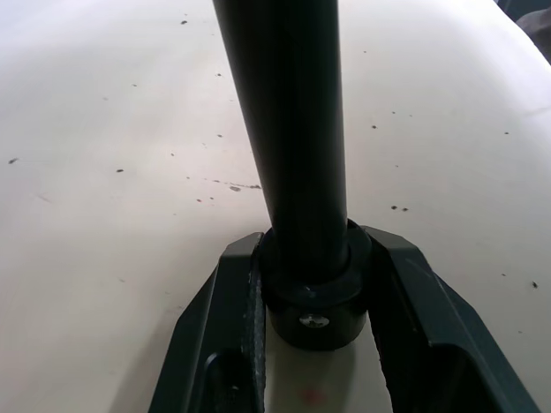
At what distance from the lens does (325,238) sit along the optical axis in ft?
0.233

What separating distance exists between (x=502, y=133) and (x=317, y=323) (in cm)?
15.3

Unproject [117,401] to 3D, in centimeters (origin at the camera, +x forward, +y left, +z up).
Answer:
(9.4, 4.3, -5.3)

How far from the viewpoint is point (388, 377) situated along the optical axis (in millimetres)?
73

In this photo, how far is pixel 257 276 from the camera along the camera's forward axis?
76 mm

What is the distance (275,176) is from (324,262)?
0.023 metres

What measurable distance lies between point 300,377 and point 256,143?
0.218ft

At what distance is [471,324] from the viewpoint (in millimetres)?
61

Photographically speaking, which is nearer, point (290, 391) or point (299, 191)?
point (299, 191)

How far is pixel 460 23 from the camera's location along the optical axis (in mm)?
252

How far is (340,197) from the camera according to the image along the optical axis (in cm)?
6.9

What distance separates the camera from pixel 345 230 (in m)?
0.076

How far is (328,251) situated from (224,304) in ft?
0.079

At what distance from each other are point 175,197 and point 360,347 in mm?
94

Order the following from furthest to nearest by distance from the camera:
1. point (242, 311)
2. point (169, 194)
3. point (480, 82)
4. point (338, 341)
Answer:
point (480, 82), point (169, 194), point (338, 341), point (242, 311)

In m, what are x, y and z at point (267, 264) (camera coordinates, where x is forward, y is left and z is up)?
(0.081, 0.002, -0.013)

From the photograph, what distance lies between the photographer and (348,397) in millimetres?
90

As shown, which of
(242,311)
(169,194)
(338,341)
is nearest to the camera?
(242,311)

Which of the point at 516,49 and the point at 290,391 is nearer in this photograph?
the point at 290,391

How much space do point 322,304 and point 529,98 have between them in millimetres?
191

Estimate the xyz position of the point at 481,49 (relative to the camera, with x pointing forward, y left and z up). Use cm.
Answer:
(22.6, -13.6, 10.4)

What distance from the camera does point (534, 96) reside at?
7.45 inches

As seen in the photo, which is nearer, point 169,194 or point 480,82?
point 169,194
